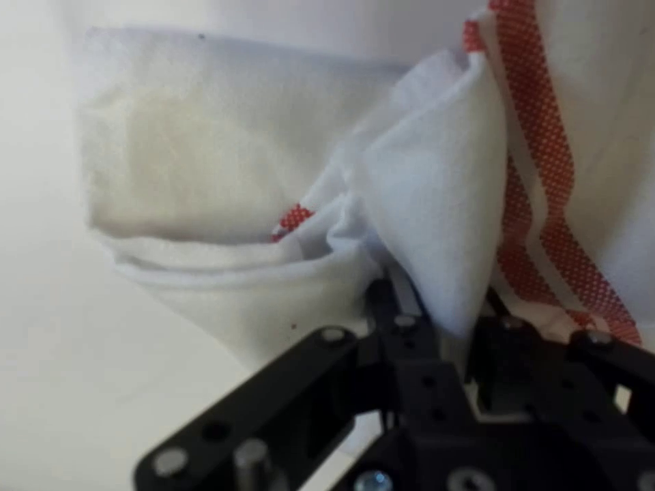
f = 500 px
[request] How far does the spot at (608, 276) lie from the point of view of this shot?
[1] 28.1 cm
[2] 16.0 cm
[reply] [2]
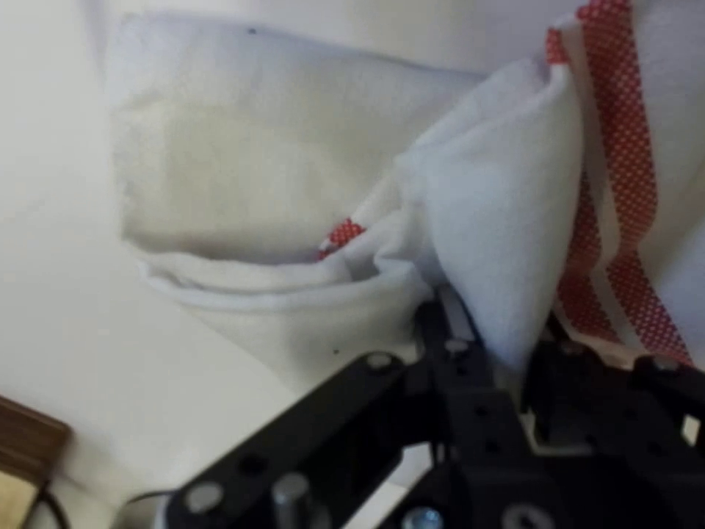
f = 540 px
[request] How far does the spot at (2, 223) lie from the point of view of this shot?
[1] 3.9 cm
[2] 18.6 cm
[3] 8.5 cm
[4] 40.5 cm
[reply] [2]
